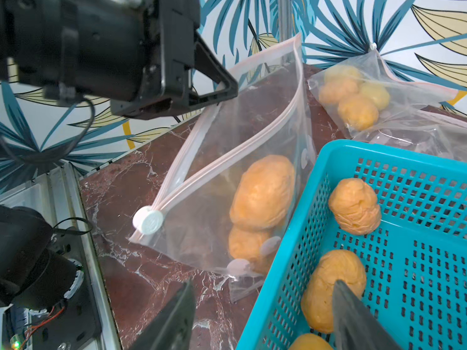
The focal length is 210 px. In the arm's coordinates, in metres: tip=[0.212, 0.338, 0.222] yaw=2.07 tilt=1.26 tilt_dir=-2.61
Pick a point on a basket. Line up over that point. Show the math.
Basket: at (389, 154)
Where the gripper would land: (277, 349)
Offset right in the picture: about 0.156 m
Offset up in the picture: about 0.182 m
Picture right, in the arm's axes = (cos(yaw), sin(yaw)) = (cos(2.07), sin(2.07)) = (-0.479, 0.878)
Picture up, in the arm's axes = (-sin(yaw), cos(yaw)) = (-0.878, -0.479)
Move = offset right * picture right + offset up * picture up = 0.156 * (-0.479, 0.878) + 0.182 * (-0.878, -0.479) = (-0.235, 0.050) m
Target = tip + move = (0.212, 0.338) + (-0.235, 0.050) = (-0.023, 0.388) m
Length of the move = sqrt((-0.235)^2 + 0.050^2) = 0.240 m
Lined up to begin with (within 0.02 m)? 0.240 >= 0.02, so no
